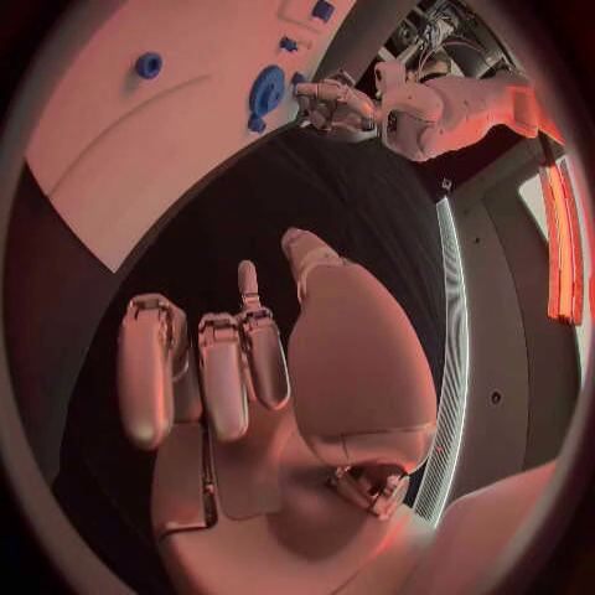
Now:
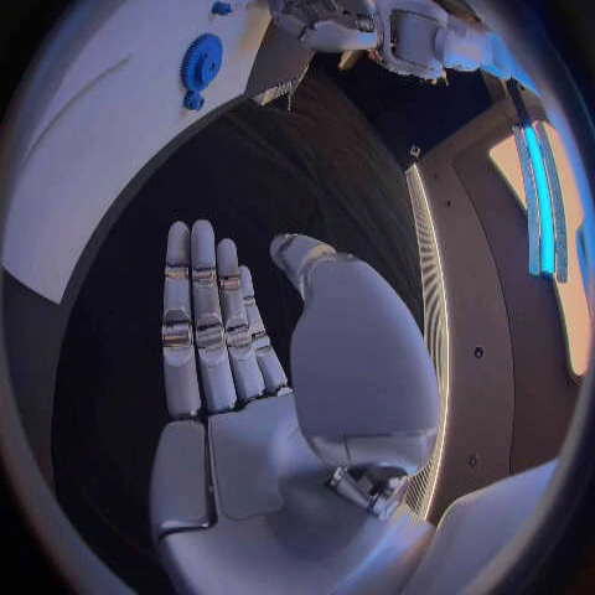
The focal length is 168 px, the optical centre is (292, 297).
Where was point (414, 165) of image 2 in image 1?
[445, 198]
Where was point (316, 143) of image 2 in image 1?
[352, 170]
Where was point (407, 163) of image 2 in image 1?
[438, 195]
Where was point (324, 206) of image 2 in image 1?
[356, 233]
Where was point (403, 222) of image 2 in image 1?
[431, 256]
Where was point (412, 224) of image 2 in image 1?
[440, 261]
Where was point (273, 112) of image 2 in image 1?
[312, 136]
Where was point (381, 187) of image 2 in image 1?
[411, 219]
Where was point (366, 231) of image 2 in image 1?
[394, 261]
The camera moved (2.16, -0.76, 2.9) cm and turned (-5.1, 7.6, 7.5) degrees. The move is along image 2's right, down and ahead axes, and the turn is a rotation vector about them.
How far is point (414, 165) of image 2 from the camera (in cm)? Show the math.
Same point in image 1: (445, 198)
Lens distortion: too large to triangulate
Depth by eye ≈ 176.3 cm
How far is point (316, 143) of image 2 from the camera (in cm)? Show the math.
Same point in image 1: (352, 170)
Lens distortion: too large to triangulate
Depth by eye ≈ 92.4 cm
